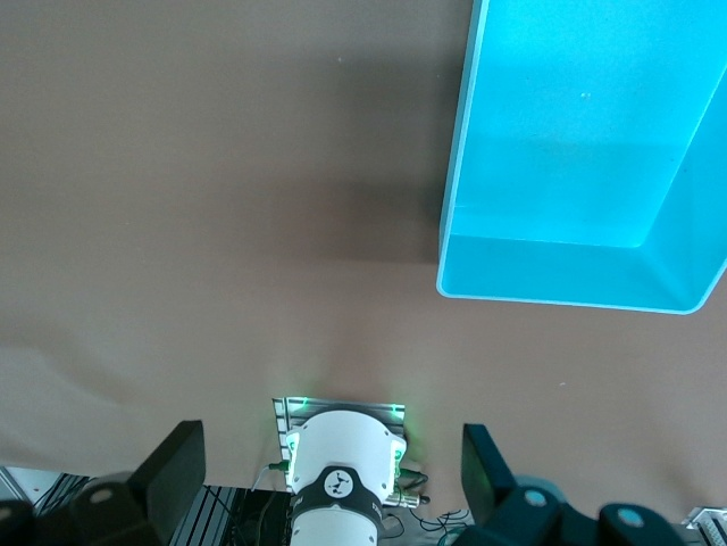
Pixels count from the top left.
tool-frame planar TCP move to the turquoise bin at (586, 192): 9.2 in to the right, 4.3 in up
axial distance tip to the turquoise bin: 11.3 in
